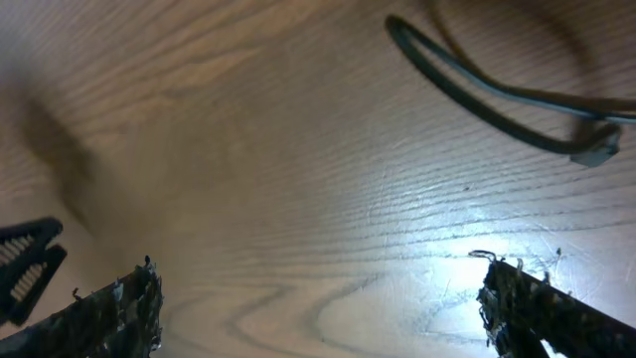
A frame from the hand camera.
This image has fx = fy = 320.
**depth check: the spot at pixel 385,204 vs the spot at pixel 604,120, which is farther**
The spot at pixel 385,204.

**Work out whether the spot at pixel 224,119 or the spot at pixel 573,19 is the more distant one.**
The spot at pixel 224,119.

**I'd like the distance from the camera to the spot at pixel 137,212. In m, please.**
Approx. 0.333 metres.

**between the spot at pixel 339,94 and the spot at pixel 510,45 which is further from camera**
The spot at pixel 339,94.

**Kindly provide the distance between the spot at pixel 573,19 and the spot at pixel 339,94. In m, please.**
Approx. 0.120 metres.

